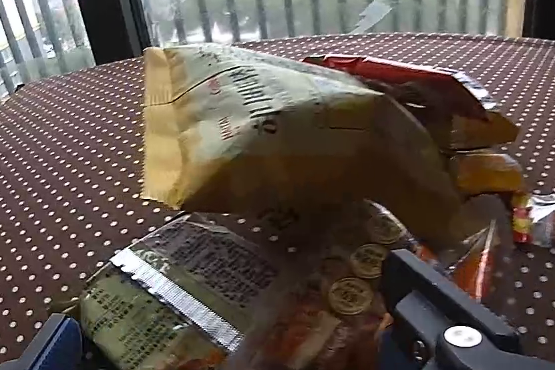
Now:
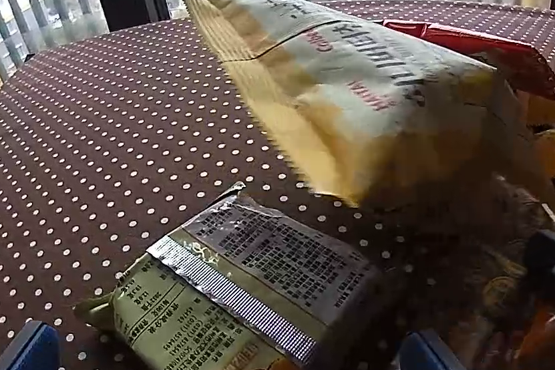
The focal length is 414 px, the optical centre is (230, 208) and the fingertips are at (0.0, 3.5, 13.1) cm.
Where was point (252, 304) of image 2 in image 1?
[194, 305]
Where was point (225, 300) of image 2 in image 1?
[172, 301]
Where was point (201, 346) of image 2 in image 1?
[149, 339]
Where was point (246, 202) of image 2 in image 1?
[197, 220]
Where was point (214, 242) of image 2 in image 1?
[167, 253]
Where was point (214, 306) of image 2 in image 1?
[163, 306]
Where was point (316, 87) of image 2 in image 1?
[198, 123]
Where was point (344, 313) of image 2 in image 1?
[270, 314]
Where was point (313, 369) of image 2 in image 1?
[242, 359]
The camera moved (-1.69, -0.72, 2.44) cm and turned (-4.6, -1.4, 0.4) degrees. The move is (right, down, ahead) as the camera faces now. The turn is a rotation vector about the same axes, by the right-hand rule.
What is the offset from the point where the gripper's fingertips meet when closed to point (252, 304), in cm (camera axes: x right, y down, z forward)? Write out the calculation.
In image 1: (194, 305)
Lens distortion: small
With the camera's turn undone = (194, 305) rotated by (4.6, 1.4, -0.4) degrees = (205, 271)
Disparity in x = 205 - 252 = -47 px
Pixels from centre = 205 - 230 = -25 px
Depth = (focal length × move right - pixels from centre × move ahead) / disparity = (414 × (-1.69) - (-25) × 2.44) / (-47) = (-699.66 - (-61)) / (-47) = -638.66 / (-47) = 13.6 cm
Right of the camera = (x - centre x) × depth / focal length = (252 - 230) × 13.6 / 414 = 0.7 cm
Down from the camera = (y - centre y) × depth / focal length = (304 - 208) × 13.6 / 414 = 3.2 cm
Offset = (right, down, depth) - fingertips = (0.7, 3.2, 13.6) - (0.0, 3.5, 13.1) = (0.7, -0.3, 0.5) cm
Would closing now pinch that exact spot? maybe
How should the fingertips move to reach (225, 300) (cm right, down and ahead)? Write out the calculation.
In image 1: (172, 301)
Lens distortion: small
With the camera's turn undone = (172, 301) rotated by (4.6, 1.4, -0.4) degrees = (184, 267)
Disparity in x = 184 - 225 = -41 px
Pixels from centre = 184 - 230 = -46 px
Depth = (focal length × move right - pixels from centre × move ahead) / disparity = (414 × (-1.69) - (-46) × 2.44) / (-41) = (-699.66 - (-112.24)) / (-41) = -587.42 / (-41) = 14.3 cm
Right of the camera = (x - centre x) × depth / focal length = (225 - 230) × 14.3 / 414 = -0.2 cm
Down from the camera = (y - centre y) × depth / focal length = (300 - 208) × 14.3 / 414 = 3.2 cm
Offset = (right, down, depth) - fingertips = (-0.2, 3.2, 14.3) - (0.0, 3.5, 13.1) = (-0.2, -0.3, 1.2) cm
Would closing now pinch that exact spot? maybe
